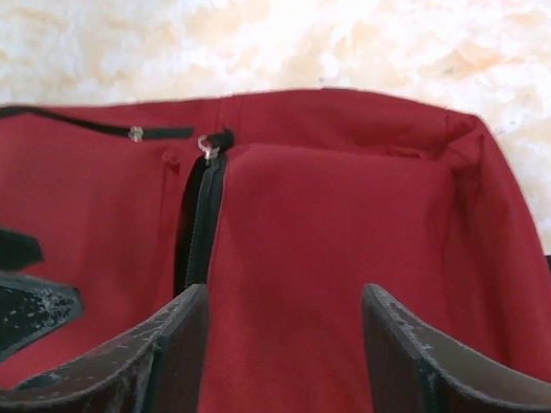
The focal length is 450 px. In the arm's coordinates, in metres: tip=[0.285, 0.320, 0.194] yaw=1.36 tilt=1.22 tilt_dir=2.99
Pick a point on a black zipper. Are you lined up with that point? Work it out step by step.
Black zipper: pixel (138, 133)
Going straight down, the gripper lands at: (318, 335)
Error right in the picture ≈ -0.118 m
Error up in the picture ≈ 0.133 m
Picture right, in the arm's axes = (cos(yaw), sin(yaw)) = (cos(1.36), sin(1.36)) = (0.209, 0.978)
Picture up, in the arm's axes = (-sin(yaw), cos(yaw)) = (-0.978, 0.209)
Move = error right · picture right + error up · picture up = -0.118 · (0.209, 0.978) + 0.133 · (-0.978, 0.209) = (-0.155, -0.088) m
New position = tip + move = (0.285, 0.320) + (-0.155, -0.088) = (0.130, 0.232) m
Length of the move = √((-0.155)² + (-0.088)²) = 0.178 m
Lined up (within 0.02 m)? 0.178 ≥ 0.02, so no
